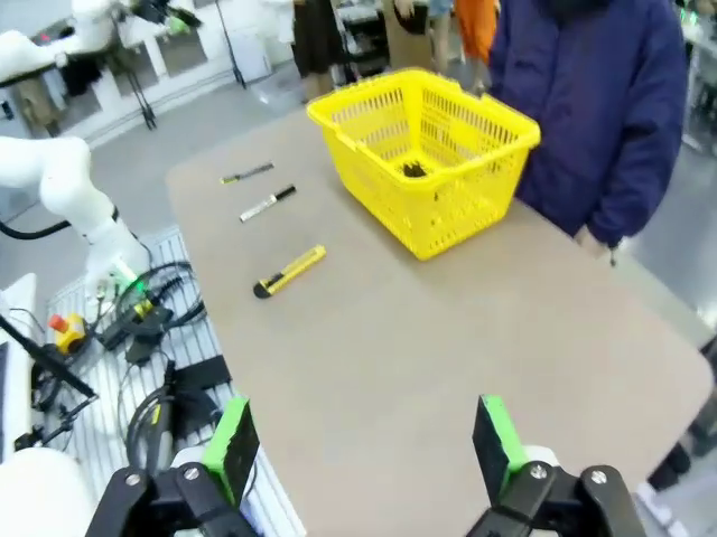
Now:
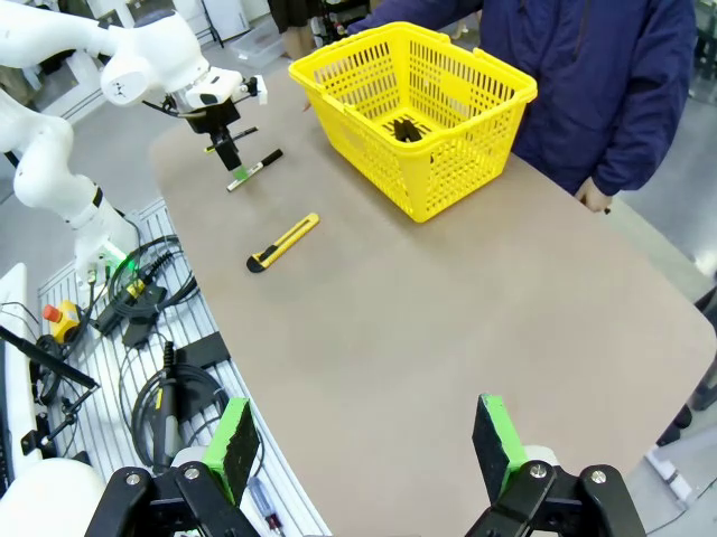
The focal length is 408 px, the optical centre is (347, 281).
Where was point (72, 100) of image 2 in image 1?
[94, 125]
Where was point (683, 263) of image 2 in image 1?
[685, 312]
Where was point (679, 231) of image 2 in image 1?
[682, 282]
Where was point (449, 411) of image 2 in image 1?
[442, 441]
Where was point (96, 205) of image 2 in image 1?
[114, 220]
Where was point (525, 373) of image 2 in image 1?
[519, 407]
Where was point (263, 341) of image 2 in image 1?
[264, 366]
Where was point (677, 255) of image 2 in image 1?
[679, 307]
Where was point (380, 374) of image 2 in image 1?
[376, 403]
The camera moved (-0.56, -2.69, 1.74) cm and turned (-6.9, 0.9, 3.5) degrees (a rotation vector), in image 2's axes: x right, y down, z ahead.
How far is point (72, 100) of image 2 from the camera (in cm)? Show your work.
In image 1: (94, 125)
Lens distortion: too large to triangulate
Depth by eye ≈ 297.2 cm
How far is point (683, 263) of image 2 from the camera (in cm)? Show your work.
In image 1: (685, 312)
Lens distortion: too large to triangulate
Depth by eye ≈ 125.5 cm
